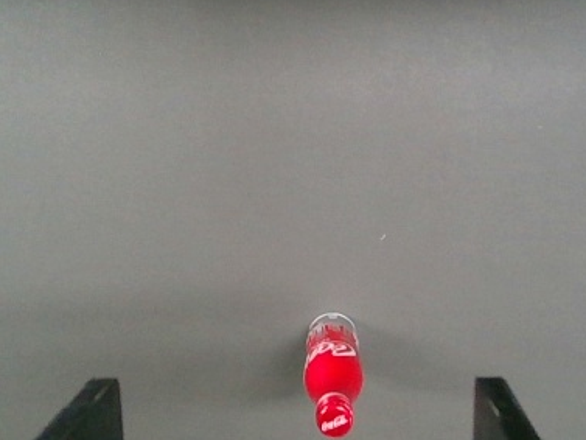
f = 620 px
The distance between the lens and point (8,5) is 613 millimetres.
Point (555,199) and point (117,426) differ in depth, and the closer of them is point (117,426).
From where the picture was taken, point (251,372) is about 651 millimetres away.
